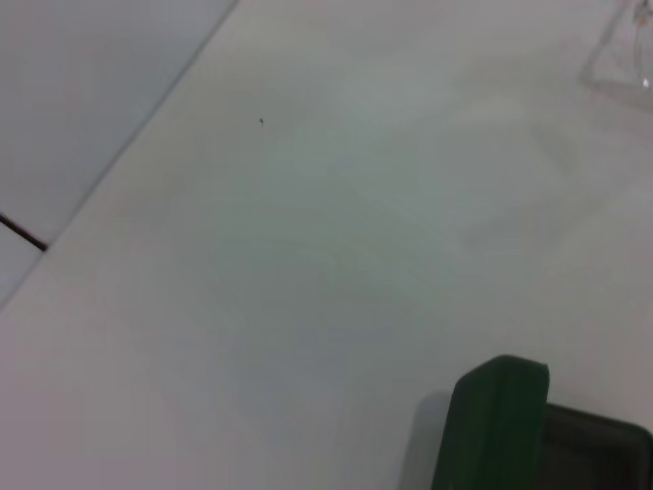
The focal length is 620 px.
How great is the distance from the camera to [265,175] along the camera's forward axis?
0.36 metres

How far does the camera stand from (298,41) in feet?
1.32

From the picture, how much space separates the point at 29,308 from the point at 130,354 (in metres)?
0.07

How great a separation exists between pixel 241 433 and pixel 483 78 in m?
0.24

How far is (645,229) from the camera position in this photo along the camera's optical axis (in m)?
0.30

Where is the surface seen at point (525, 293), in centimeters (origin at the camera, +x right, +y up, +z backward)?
(9.9, -2.2, -30.1)

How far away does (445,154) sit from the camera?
0.34 metres

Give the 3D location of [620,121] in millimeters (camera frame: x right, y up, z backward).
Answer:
(159, 66, -331)

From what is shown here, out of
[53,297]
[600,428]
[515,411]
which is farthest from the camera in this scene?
[53,297]

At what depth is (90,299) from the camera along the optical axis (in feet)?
1.16

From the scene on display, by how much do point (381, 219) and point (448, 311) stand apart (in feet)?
0.21

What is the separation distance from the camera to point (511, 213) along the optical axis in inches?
12.63

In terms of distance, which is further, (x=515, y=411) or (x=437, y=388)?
(x=437, y=388)

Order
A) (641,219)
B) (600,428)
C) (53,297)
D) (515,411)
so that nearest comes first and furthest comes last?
(515,411), (600,428), (641,219), (53,297)

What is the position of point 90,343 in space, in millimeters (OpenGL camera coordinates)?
(-125, -52, -341)

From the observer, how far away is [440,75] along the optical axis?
0.37m

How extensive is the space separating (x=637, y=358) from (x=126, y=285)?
0.860 feet

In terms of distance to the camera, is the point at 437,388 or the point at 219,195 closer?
the point at 437,388

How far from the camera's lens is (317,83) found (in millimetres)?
385

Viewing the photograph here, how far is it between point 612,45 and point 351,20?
0.510 feet

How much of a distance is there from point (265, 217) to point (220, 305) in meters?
0.06

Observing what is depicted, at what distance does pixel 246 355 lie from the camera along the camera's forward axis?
318 millimetres

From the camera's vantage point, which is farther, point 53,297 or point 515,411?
point 53,297
